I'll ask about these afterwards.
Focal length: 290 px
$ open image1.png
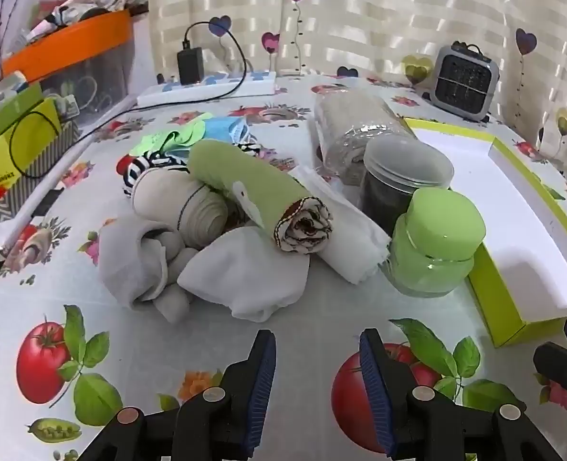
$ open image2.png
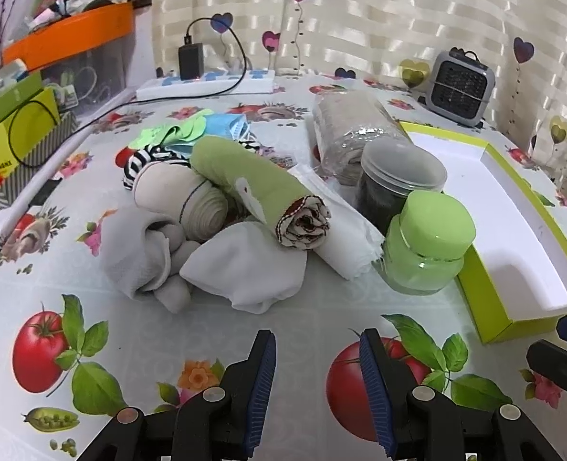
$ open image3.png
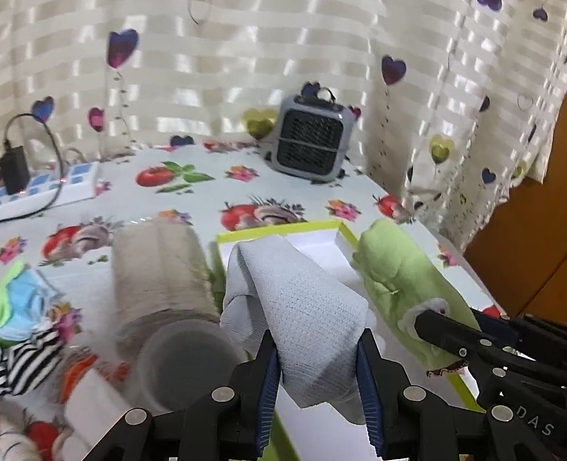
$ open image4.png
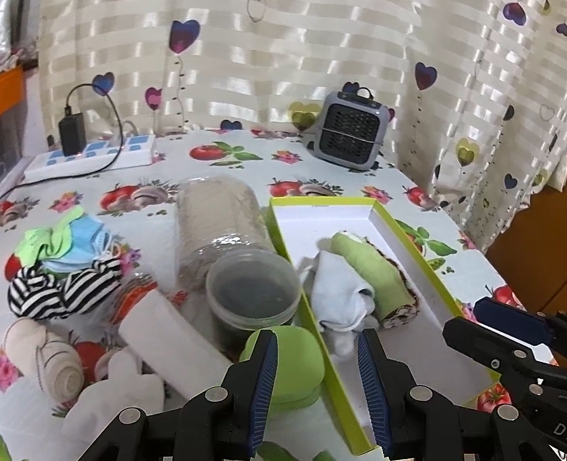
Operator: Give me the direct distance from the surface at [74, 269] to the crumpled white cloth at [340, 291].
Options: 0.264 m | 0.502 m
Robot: 0.264 m
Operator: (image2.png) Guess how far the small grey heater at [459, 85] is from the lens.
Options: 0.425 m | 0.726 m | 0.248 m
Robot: 0.425 m
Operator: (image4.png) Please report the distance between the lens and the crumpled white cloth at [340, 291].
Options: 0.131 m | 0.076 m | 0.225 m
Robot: 0.225 m
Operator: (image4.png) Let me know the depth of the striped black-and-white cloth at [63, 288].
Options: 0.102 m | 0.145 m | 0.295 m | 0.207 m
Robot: 0.207 m
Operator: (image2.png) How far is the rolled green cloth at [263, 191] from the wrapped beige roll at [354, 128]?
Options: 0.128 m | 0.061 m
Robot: 0.128 m
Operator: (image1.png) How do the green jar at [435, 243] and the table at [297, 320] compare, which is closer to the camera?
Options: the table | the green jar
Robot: the green jar
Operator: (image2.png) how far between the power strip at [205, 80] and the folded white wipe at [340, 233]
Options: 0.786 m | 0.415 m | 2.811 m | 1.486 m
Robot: 0.415 m
